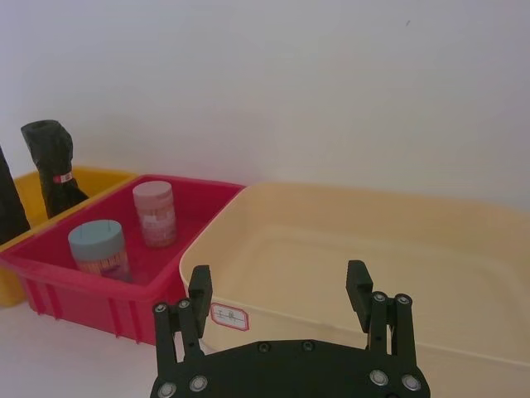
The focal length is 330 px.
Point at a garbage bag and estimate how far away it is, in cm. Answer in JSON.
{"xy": [48, 140], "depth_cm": 41.3}
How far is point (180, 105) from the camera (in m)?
0.47
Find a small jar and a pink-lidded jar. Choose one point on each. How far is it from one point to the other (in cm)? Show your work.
Small jar: pixel (96, 242), depth ~ 30.8 cm
Pink-lidded jar: pixel (153, 195), depth ~ 41.3 cm
Gap in the image plane ~ 5.0 cm
Depth gap = 41.3 - 30.8 = 10.5 cm
Straight-line distance = sqrt(gap in the image plane**2 + depth gap**2) = sqrt(5.0**2 + 10.5**2) = 11.6 cm
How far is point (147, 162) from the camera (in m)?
0.53
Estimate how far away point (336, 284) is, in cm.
38.0
